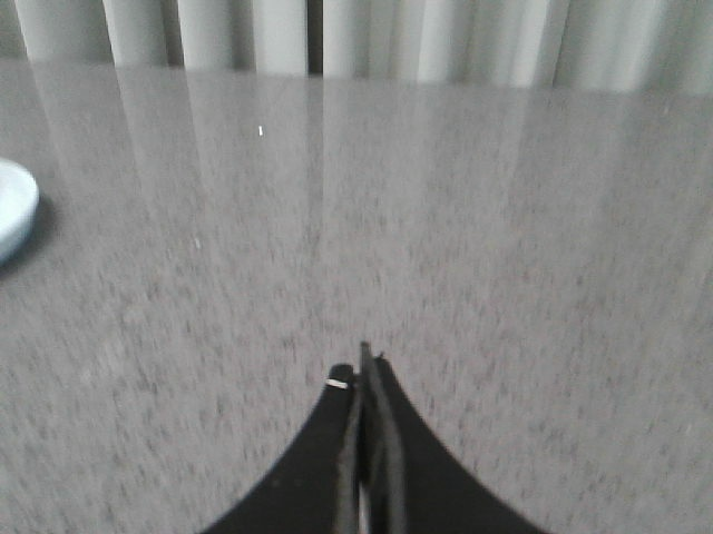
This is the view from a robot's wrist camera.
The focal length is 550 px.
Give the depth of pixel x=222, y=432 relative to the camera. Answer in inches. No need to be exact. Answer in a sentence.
The camera is separated from pixel x=222, y=432 by 8 in.
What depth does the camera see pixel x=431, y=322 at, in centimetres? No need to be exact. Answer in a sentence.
The distance between the lens and pixel x=431, y=322 is 27 cm.
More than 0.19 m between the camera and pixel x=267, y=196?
Yes.
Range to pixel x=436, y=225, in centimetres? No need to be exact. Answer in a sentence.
Pixel x=436, y=225 lies at roughly 35 cm from the camera.
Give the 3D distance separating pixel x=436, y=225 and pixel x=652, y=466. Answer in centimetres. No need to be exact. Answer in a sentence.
Taking depth into account, pixel x=436, y=225 and pixel x=652, y=466 are 19 cm apart.
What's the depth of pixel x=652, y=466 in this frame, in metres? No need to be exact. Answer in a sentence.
The camera sees pixel x=652, y=466 at a depth of 0.20 m.
